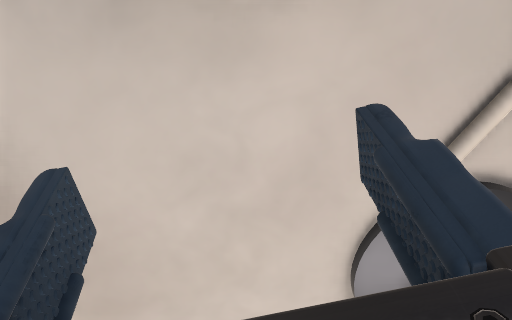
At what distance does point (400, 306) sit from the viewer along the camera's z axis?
6.3 centimetres

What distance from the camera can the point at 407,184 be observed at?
105mm

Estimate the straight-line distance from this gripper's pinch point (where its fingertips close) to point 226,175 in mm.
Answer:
87

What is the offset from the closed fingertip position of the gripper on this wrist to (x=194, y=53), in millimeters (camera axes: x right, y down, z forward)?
(-16, -53, 54)

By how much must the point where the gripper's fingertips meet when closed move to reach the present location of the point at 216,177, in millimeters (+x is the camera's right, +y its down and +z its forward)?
(-9, 5, 87)

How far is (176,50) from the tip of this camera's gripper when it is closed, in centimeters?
8.0

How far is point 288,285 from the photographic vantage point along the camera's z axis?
0.282 meters

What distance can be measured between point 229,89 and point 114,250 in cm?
11.7

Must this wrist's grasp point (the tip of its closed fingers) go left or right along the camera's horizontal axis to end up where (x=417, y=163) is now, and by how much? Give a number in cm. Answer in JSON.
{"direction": "right", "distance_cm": 5.2}

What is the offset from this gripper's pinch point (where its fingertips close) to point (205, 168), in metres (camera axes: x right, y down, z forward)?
(-0.014, 0.000, 0.084)

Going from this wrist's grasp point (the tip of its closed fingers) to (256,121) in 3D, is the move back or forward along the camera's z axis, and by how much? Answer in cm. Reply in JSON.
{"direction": "forward", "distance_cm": 7.3}

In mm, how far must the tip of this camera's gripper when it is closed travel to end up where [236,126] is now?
77

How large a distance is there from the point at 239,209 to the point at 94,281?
3.89 inches

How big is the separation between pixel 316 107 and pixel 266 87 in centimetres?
2.8

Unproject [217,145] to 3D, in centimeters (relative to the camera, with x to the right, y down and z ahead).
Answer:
(-2.0, -0.7, 23.1)

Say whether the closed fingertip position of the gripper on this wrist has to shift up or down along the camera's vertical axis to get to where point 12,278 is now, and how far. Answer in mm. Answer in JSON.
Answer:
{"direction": "down", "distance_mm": 23}

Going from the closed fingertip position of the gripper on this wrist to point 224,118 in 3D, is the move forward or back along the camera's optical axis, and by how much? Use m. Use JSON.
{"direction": "forward", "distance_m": 0.071}

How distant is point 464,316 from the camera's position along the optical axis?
0.060 metres

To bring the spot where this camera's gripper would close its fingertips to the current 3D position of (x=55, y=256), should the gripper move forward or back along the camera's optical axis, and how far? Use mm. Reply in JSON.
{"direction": "back", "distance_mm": 27}

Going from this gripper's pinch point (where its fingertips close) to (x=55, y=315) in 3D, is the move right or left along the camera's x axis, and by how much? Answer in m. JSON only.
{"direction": "left", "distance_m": 0.041}
